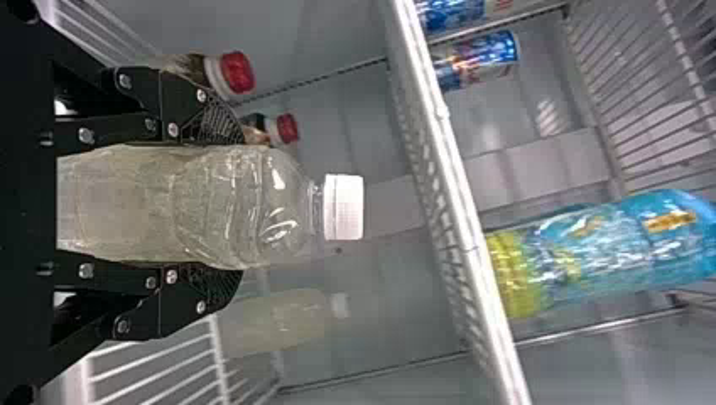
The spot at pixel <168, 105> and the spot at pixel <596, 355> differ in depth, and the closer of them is the spot at pixel <168, 105>.
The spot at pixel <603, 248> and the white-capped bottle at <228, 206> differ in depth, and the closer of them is the white-capped bottle at <228, 206>.
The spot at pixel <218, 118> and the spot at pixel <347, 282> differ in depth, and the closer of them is the spot at pixel <218, 118>.
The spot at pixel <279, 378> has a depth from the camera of 558 mm.
